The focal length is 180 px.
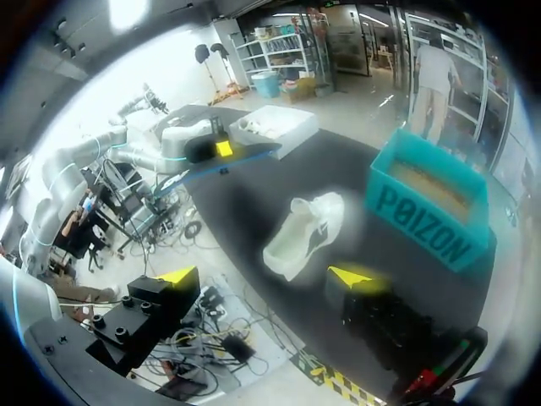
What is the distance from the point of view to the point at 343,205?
1.541ft

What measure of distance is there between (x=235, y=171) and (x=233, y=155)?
46.2 centimetres

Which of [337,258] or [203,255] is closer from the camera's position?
[337,258]

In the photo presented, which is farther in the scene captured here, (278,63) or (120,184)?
(278,63)

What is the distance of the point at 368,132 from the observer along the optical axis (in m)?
1.932

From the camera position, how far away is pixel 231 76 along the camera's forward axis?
4.061 m

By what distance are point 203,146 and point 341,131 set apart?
7.242 feet

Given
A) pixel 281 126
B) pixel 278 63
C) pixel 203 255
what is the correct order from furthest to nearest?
pixel 278 63, pixel 203 255, pixel 281 126

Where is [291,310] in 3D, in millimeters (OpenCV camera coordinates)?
(65, 257, 378)

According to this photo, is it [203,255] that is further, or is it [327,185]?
[203,255]

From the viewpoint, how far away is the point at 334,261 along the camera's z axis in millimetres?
424

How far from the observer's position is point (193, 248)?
1.525 metres

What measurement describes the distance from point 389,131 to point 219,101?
170.26 inches

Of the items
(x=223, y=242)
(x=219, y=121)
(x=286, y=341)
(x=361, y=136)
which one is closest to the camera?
(x=219, y=121)

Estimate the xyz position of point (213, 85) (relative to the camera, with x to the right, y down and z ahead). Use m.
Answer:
(-1.389, -3.271, 3.926)

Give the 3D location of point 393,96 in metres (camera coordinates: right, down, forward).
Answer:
(2.714, -2.278, 2.491)

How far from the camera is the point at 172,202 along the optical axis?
191.0 cm

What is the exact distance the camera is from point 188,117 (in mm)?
1700

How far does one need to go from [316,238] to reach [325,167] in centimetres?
33.1

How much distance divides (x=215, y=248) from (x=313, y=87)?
10.950 feet

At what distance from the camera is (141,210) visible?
1674 mm

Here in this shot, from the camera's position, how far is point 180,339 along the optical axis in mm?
767

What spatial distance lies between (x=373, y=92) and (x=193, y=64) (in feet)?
14.142
